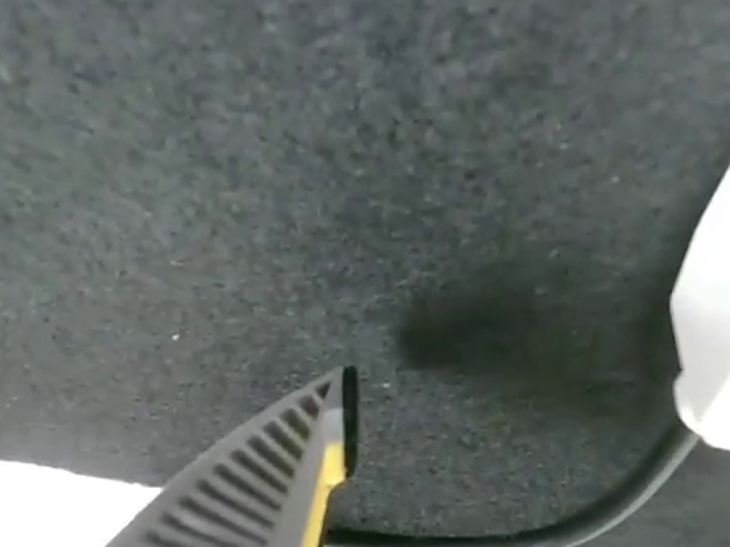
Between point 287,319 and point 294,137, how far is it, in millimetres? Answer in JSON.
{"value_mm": 40}

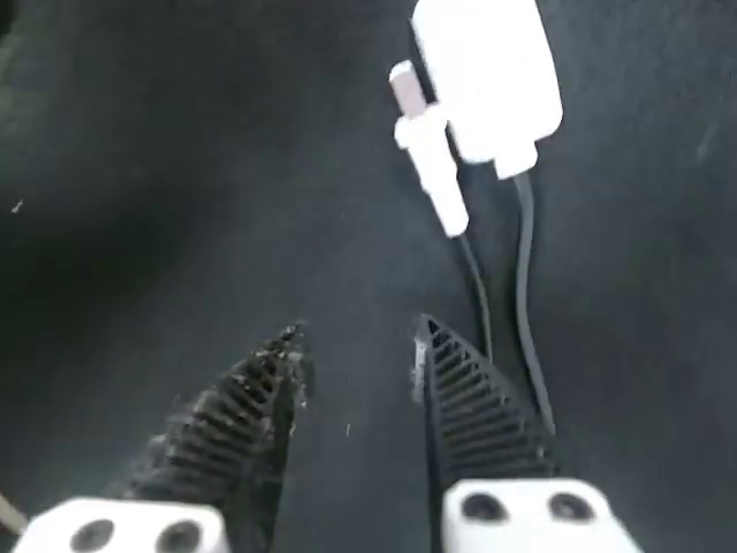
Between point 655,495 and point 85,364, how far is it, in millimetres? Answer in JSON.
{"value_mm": 226}

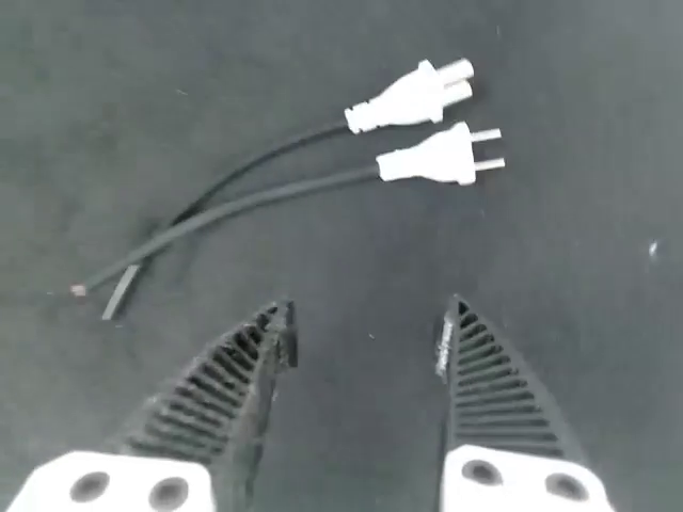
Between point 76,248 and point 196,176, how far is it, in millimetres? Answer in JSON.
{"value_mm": 54}

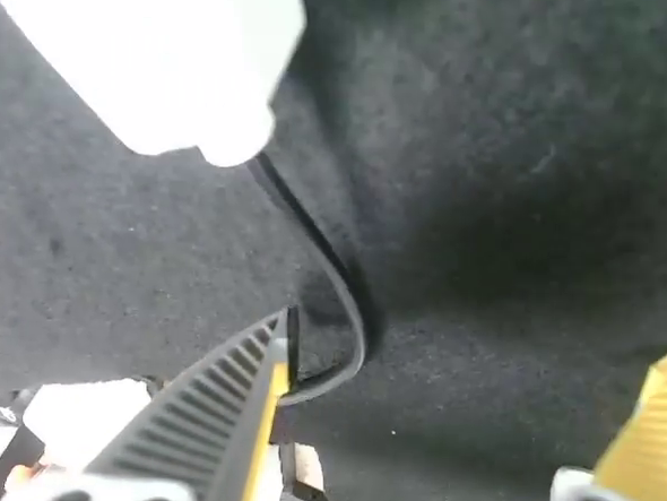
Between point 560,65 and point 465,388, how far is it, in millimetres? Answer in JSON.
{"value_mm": 90}

